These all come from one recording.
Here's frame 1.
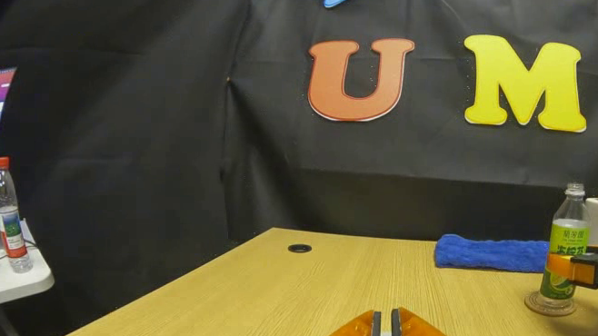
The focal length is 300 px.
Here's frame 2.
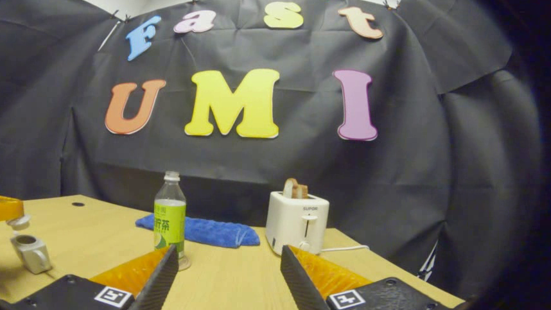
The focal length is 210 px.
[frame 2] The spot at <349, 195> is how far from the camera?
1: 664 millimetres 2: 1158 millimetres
1: 664 millimetres

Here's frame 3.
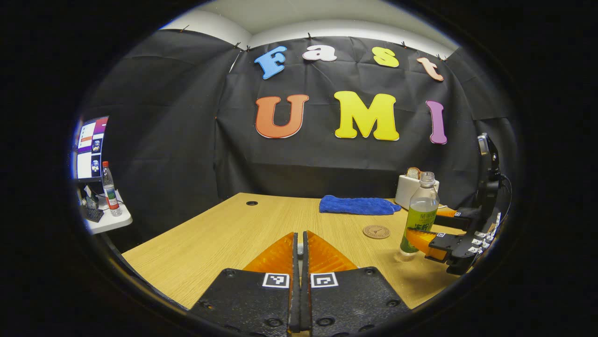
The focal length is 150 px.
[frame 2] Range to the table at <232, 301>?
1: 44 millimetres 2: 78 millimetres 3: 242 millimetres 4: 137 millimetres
3: 242 millimetres

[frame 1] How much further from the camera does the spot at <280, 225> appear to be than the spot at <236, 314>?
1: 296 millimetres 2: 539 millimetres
2: 539 millimetres

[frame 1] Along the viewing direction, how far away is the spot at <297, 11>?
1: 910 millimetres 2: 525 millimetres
1: 910 millimetres

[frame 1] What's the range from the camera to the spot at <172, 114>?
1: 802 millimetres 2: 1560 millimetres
1: 802 millimetres

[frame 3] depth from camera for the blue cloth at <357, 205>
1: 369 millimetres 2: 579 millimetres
2: 579 millimetres

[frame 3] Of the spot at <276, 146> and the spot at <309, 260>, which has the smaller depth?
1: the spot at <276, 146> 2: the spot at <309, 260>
2: the spot at <309, 260>

